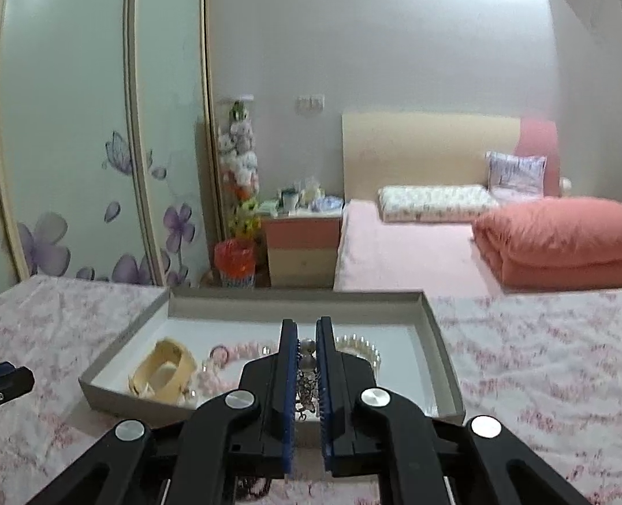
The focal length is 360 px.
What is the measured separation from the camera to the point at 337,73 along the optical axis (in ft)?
6.758

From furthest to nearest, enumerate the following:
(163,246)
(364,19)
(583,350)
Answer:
(364,19) > (163,246) > (583,350)

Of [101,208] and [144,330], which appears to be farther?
[101,208]

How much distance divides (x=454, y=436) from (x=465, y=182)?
2.271 metres

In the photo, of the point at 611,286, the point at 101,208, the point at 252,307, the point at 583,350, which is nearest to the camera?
the point at 583,350

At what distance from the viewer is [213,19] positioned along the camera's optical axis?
2.026m

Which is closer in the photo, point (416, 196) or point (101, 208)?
point (101, 208)

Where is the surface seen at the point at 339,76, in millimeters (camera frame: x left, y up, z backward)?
(-186, 1114, -2065)

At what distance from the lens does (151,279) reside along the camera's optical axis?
66.39 inches

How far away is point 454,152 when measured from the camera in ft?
6.688

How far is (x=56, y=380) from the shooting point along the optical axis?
30.1cm

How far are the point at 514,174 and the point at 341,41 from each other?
1.373m

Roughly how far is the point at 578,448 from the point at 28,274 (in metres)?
1.282

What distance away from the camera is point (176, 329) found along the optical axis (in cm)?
41.3

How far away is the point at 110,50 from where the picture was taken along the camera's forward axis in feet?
3.940

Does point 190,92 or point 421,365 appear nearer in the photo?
point 421,365

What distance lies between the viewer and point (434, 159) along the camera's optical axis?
2.074 meters

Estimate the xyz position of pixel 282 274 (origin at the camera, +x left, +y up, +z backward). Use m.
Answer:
(0.172, -0.134, -2.170)

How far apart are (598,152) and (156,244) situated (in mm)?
2964

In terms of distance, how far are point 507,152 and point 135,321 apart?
2283 millimetres

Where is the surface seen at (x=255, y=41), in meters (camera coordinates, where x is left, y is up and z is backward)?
(0.366, 1.400, -2.052)

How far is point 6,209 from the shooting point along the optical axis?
757mm

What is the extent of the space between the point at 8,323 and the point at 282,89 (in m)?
2.117
